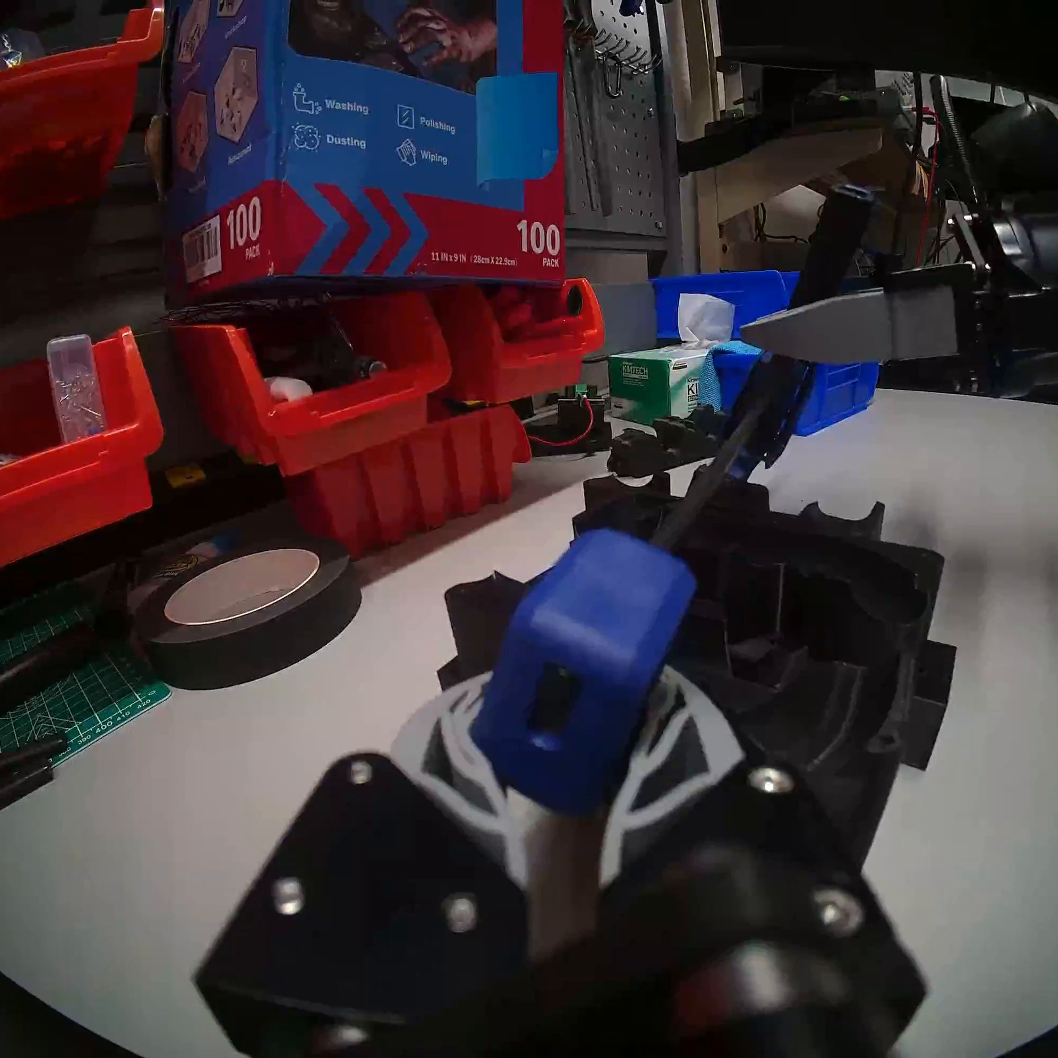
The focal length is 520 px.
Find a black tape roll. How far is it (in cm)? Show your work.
Pixel: (244, 615)
Edges: (147, 656), (352, 568)
Size in the image = √((352 − 147)² + (656 − 568)²) = 223 px
Real size ≈ 10.1 cm
Depth = focal length × real size / size in the image = 520 × 10.1 / 223 = 23.6 cm
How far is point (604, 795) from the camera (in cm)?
9.0
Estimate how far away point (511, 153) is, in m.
0.251
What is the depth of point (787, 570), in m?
0.160
